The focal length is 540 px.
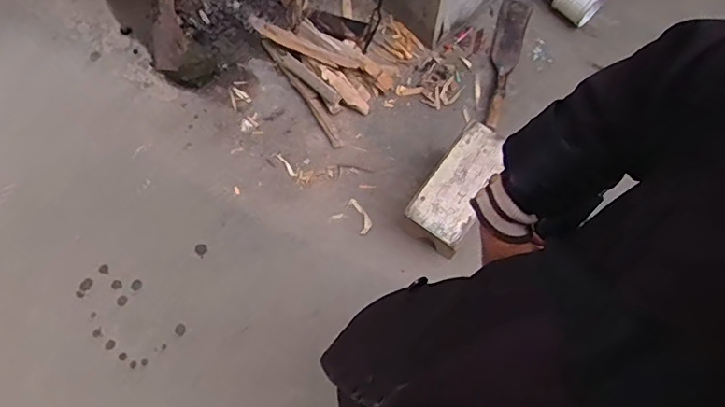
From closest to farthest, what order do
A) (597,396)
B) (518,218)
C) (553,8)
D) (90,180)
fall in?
(597,396) < (518,218) < (90,180) < (553,8)

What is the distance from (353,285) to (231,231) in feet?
1.061

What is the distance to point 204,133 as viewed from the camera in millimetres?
1415

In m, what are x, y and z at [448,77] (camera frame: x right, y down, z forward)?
(0.234, -0.342, 1.463)

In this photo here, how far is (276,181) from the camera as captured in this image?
137.4cm

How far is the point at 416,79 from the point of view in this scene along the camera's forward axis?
4.769ft

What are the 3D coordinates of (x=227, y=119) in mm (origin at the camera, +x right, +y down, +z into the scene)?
(-357, -221, 1432)

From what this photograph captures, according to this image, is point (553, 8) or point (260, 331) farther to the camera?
point (553, 8)

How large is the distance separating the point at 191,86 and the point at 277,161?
1.043 ft

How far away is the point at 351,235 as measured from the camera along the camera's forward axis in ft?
4.342

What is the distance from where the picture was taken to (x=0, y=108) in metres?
1.427

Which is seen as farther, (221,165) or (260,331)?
(221,165)

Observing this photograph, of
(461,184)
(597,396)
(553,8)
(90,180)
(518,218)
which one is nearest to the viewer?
(597,396)

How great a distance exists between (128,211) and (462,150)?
817 millimetres

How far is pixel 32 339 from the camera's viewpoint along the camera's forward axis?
3.898 feet

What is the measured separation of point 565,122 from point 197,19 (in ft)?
4.238

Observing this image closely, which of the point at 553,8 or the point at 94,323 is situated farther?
the point at 553,8

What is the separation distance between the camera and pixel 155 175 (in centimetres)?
135.6

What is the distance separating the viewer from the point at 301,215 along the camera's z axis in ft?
4.390

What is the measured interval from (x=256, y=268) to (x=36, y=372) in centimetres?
50.9

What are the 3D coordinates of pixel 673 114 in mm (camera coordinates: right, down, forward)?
(218, -63, 379)

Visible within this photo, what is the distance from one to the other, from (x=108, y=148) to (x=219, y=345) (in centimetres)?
59.9

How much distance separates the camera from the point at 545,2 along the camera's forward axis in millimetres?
1627
